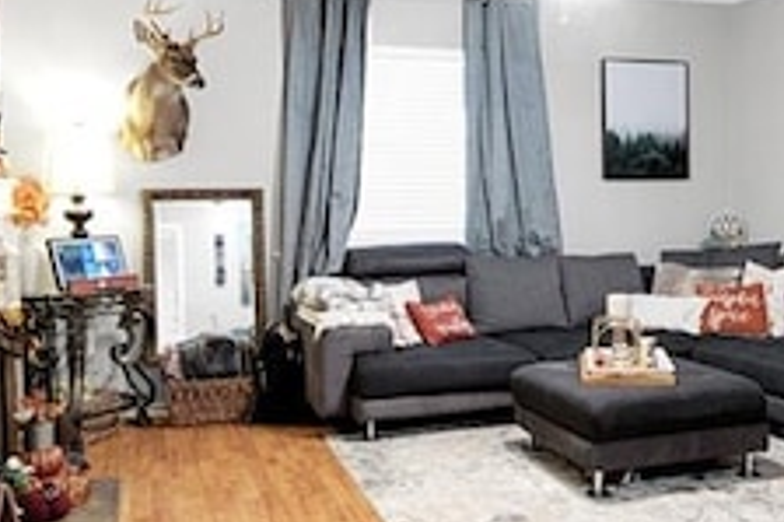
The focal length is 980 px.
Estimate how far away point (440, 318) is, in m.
5.50
